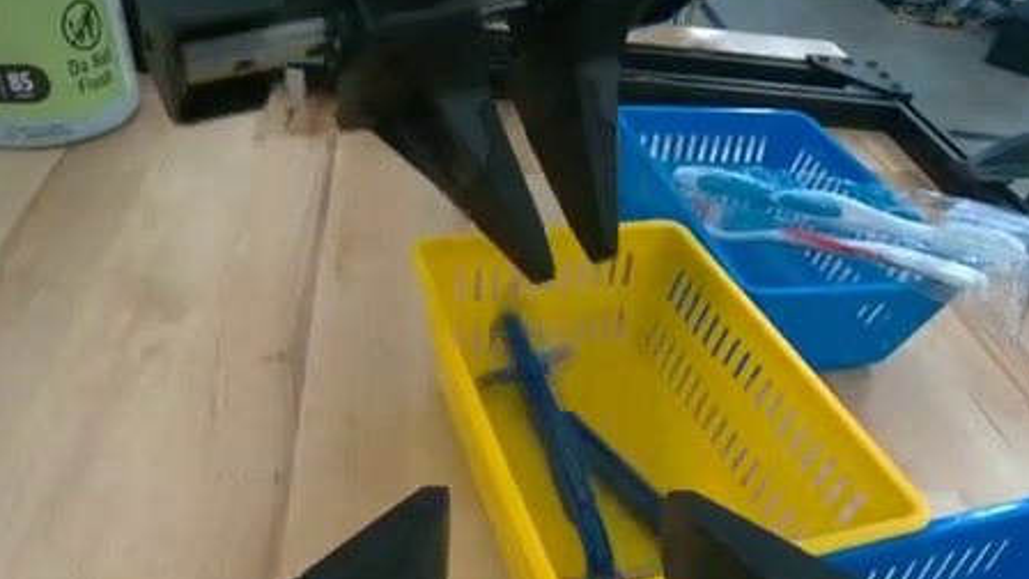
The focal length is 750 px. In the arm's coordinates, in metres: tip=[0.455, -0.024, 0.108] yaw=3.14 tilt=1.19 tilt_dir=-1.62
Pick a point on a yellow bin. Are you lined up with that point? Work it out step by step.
Yellow bin: pixel (683, 375)
Where the gripper would land, going straight down: below the image
Offset right in the image ≈ 0.072 m
Offset up in the image ≈ 0.150 m
Image right, in the arm's axes = (cos(yaw), sin(yaw)) = (cos(3.14), sin(3.14)) = (-1.000, 0.002)
Image up, in the arm's axes = (-sin(yaw), cos(yaw)) = (-0.002, -1.000)
Move = offset right * image right + offset up * image up = 0.072 * (-1.000, 0.002) + 0.150 * (-0.002, -1.000) = (-0.072, -0.150) m
Target = tip + move = (0.455, -0.024) + (-0.072, -0.150) = (0.383, -0.174) m
Length of the move = sqrt((-0.072)^2 + (-0.150)^2) = 0.166 m
Lined up (within 0.02 m)? 0.166 >= 0.02, so no
